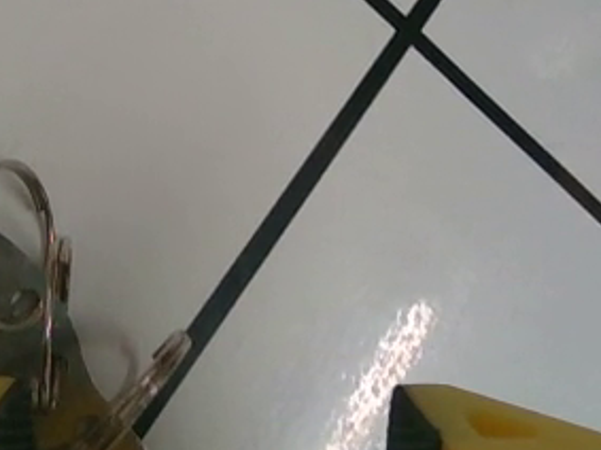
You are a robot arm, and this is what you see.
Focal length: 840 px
| closer to camera (the surface at (585, 115) vs the surface at (160, 192)) | the surface at (160, 192) |
| farthest of the surface at (427, 105) and the surface at (39, 111) | the surface at (427, 105) |
| depth to the surface at (47, 26) | 12.3 cm |
